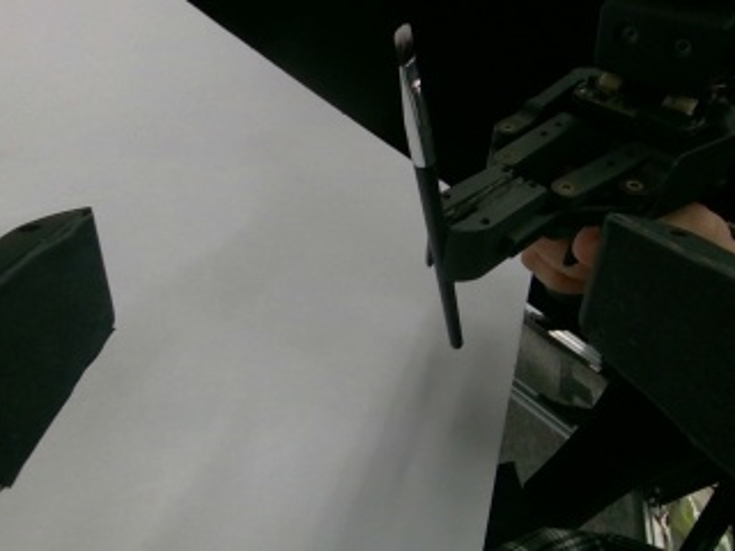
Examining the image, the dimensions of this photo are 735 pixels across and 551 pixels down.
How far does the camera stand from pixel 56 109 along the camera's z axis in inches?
12.43

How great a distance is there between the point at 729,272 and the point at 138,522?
0.659 feet

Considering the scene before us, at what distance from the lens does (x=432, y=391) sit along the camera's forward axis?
322 millimetres

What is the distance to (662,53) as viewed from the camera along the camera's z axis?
19.3cm

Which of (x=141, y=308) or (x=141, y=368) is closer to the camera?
(x=141, y=368)

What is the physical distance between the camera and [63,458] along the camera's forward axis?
0.183 metres

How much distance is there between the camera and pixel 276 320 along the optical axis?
29.1 centimetres

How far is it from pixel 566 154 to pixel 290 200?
22.1cm

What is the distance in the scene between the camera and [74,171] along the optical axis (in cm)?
28.7

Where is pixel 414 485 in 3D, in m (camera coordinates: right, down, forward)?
(0.024, 0.110, 0.264)

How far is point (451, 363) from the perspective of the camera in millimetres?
352

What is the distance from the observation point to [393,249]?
16.28 inches

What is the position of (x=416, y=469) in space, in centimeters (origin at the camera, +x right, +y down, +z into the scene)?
(2.6, 10.5, 27.2)

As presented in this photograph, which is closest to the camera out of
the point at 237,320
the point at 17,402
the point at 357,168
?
the point at 17,402

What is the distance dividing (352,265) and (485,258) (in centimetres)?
20.7

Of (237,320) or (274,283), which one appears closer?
(237,320)

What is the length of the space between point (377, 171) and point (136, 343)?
319 mm
